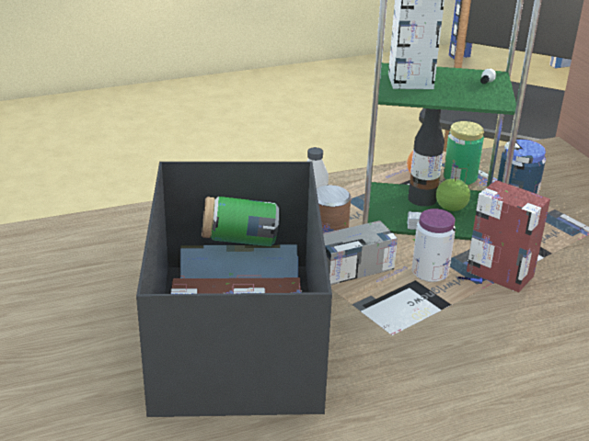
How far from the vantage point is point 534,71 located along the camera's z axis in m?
4.221

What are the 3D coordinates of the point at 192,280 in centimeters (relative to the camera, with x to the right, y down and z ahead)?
(-16.7, 9.9, 141.2)

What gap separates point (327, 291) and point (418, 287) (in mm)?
407

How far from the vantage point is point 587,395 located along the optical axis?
1.317 metres

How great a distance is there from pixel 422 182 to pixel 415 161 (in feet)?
0.152

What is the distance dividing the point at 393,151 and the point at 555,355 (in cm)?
211.3

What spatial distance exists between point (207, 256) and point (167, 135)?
213.2 centimetres

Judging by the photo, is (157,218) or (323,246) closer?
(323,246)

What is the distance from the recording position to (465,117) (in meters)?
2.649

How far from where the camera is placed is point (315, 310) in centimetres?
116.5

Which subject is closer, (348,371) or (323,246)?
(323,246)

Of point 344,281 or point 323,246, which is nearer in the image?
point 323,246

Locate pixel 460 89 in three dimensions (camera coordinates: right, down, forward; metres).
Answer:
(0.310, -0.245, 1.607)

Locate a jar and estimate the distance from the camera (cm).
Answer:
(464, 152), 181.7 cm

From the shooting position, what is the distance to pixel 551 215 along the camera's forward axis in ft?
5.804

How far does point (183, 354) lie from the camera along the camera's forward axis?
3.914 ft

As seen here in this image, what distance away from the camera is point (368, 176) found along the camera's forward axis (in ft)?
5.338

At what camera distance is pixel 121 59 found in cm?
386.7
